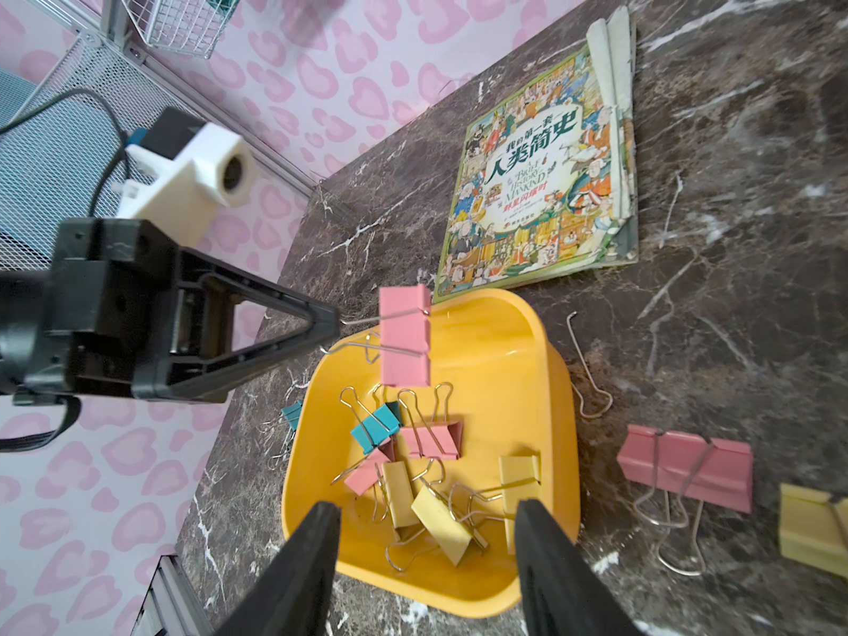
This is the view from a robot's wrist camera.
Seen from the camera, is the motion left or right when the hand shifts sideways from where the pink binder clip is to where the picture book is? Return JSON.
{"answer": "right"}
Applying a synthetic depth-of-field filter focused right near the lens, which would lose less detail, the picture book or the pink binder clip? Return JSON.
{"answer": "the pink binder clip"}
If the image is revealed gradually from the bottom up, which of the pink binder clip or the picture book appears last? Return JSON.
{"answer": "the picture book"}
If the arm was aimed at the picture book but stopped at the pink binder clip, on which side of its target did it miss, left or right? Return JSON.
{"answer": "left"}
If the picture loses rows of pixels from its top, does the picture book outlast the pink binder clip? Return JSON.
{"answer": "no"}
